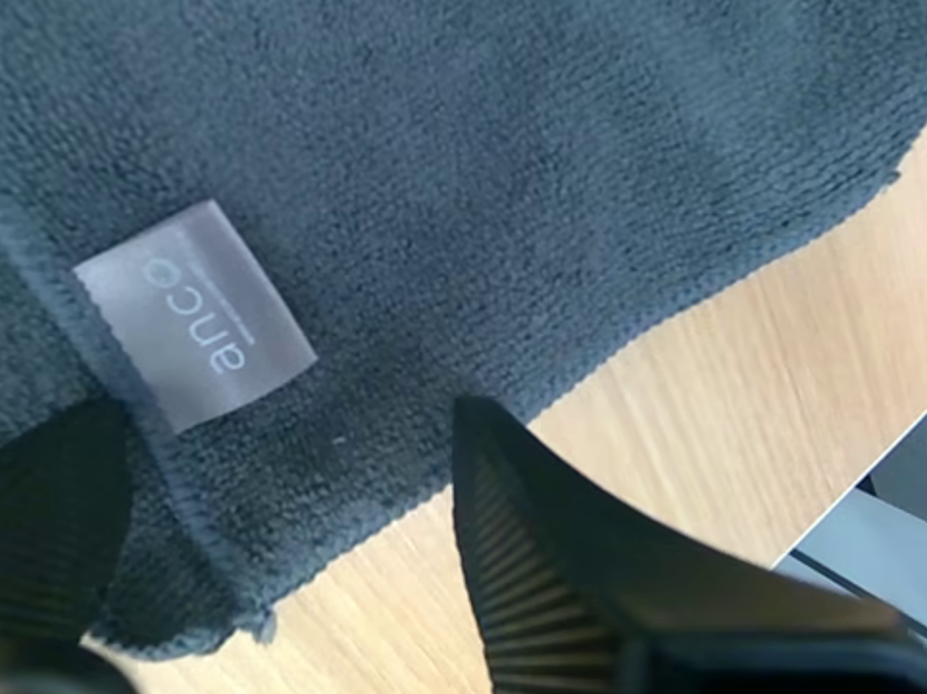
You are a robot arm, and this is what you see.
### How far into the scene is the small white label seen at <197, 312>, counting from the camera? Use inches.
4 in

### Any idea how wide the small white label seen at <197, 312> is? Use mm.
19 mm

